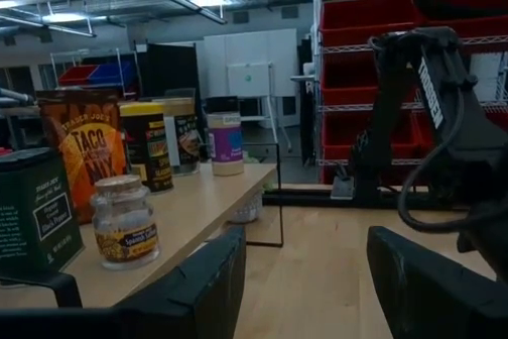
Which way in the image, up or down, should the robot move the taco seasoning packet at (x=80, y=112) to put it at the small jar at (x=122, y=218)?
down
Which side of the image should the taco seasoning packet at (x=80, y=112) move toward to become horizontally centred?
right
